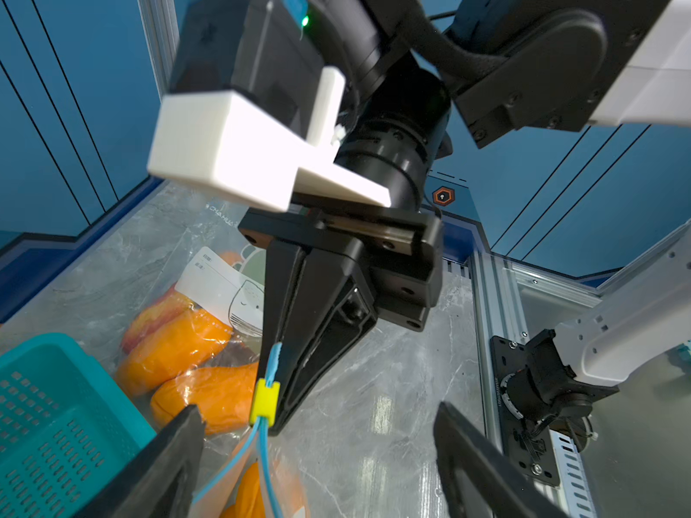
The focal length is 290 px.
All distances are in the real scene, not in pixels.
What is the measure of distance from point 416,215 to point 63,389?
44.9 cm

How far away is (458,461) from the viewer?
0.279 ft

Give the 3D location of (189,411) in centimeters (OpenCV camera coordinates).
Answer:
(-4.7, 4.3, 8.5)

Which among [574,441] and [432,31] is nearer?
[432,31]

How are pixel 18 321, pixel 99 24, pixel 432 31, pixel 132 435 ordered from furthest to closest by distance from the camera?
pixel 99 24, pixel 18 321, pixel 132 435, pixel 432 31

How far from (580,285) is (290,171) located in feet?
2.78

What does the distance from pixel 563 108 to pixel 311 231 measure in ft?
0.45

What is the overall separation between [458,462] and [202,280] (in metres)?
0.36

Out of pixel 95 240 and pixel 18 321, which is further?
pixel 95 240

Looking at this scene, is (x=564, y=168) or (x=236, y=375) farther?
(x=564, y=168)

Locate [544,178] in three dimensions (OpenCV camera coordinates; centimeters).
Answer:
(36.7, -14.0, 57.4)

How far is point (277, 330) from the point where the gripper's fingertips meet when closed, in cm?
4.4

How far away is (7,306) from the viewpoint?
0.39 metres

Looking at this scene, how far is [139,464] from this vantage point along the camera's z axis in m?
0.07

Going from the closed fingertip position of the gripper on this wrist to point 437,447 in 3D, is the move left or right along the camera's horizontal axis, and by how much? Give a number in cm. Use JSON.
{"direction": "right", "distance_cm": 3.8}

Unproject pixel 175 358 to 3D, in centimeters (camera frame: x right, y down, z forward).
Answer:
(-20.7, 11.3, 33.6)

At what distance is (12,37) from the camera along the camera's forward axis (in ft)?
1.03

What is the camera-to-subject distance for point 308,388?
14.6 cm

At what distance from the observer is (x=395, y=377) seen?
0.47 meters

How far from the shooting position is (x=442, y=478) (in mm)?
95

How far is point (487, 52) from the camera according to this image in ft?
0.46

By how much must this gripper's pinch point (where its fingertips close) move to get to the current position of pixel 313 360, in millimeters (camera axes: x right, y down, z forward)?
(-9, 0, 54)

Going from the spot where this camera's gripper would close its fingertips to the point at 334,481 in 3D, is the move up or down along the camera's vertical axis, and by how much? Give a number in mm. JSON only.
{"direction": "down", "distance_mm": 211}

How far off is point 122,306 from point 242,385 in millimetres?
255

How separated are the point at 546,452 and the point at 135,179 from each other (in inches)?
33.56

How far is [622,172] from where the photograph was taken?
542 mm

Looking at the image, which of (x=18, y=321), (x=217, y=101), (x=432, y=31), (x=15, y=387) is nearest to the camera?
(x=217, y=101)
